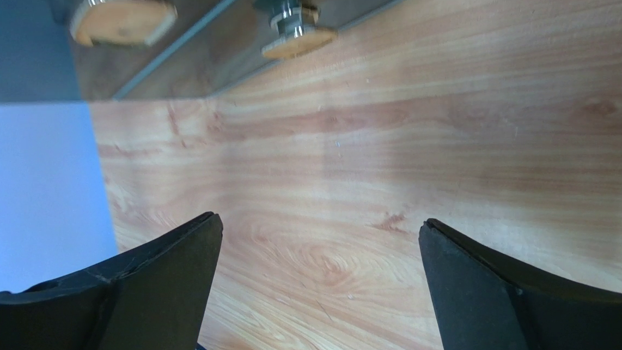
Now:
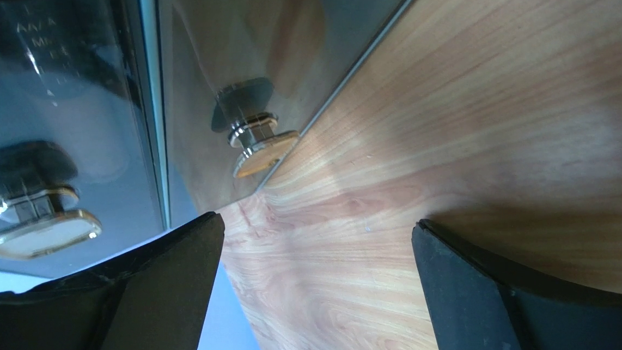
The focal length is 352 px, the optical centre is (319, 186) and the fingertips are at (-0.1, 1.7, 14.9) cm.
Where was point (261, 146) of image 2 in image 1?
[309, 31]
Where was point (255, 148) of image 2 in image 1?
[306, 30]
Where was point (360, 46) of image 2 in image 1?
out of view
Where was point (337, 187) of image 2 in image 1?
[319, 104]
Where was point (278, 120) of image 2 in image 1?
[320, 16]
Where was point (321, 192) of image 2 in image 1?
[297, 106]
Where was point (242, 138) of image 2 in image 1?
[282, 22]
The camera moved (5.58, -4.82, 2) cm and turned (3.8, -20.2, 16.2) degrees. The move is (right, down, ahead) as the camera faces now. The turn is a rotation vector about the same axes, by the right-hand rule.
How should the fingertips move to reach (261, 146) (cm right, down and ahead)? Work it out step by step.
Match in image 1: (309, 31)
Lens distortion: small
With the camera's turn undone = (309, 31) rotated by (-3.8, 20.2, -16.2) degrees = (393, 45)
Shift in x = 393 − 261 = 132 px
Pixels from centre = 393 − 319 = 74 px
Depth = (focal length × move right − pixels from centre × move ahead) / shift = (352 × 5.58 − 74 × 2) / 132 = (1964.16 − 148) / 132 = 1816.16 / 132 = 13.8 cm
Right of the camera = (x − centre x) × depth / focal length = (261 − 319) × 13.8 / 352 = -2.3 cm
Down from the camera = (y − centre y) × depth / focal length = (146 − 186) × 13.8 / 352 = -1.6 cm
From the fingertips = (right, down, depth) − fingertips = (-2.3, -1.6, 13.8) − (-0.1, 1.7, 14.9) = (-2.2, -3.3, -1.1) cm
Would closing now pinch that exact spot? no
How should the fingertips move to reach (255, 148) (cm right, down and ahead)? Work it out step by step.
Match in image 1: (306, 30)
Lens distortion: small
With the camera's turn undone = (306, 30) rotated by (-3.8, 20.2, -16.2) degrees = (390, 45)
Shift in x = 390 − 255 = 135 px
Pixels from centre = 390 − 319 = 71 px
Depth = (focal length × move right − pixels from centre × move ahead) / shift = (352 × 5.58 − 71 × 2) / 135 = (1964.16 − 142) / 135 = 1822.16 / 135 = 13.5 cm
Right of the camera = (x − centre x) × depth / focal length = (255 − 319) × 13.5 / 352 = -2.5 cm
Down from the camera = (y − centre y) × depth / focal length = (148 − 186) × 13.5 / 352 = -1.5 cm
From the fingertips = (right, down, depth) − fingertips = (-2.5, -1.5, 13.5) − (-0.1, 1.7, 14.9) = (-2.4, -3.2, -1.4) cm
Would closing now pinch that exact spot? no
